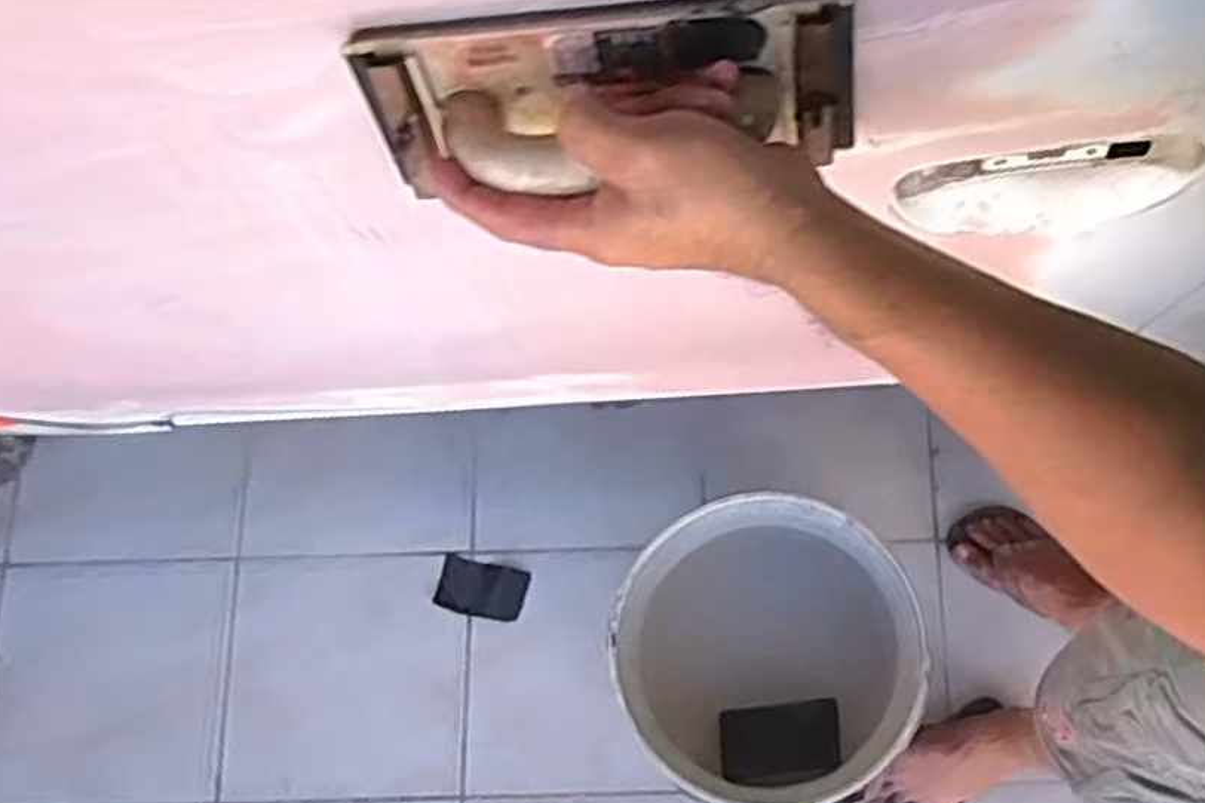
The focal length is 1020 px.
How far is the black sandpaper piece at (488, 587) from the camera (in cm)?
132.8
